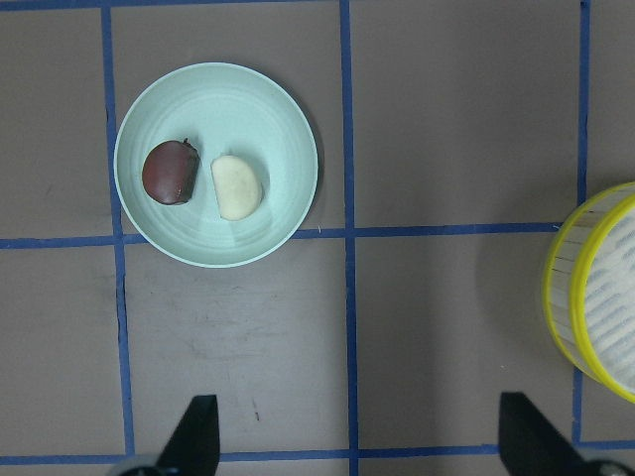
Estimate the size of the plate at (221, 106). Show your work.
Physical size ≈ 20.0 cm
Opposite edges: (215, 62), (215, 267)
Apparent size = 267 − 62 = 205 px
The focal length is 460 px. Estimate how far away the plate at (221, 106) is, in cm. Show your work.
Depth = focal length × physical size / apparent size = 460 × 20.0 / 205 = 44.9 cm
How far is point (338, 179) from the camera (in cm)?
47.6
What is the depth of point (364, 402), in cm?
49.3
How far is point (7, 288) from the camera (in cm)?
48.4
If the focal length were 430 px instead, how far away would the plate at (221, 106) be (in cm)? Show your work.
Depth = focal length × physical size / apparent size = 430 × 20.0 / 205 = 42.0 cm
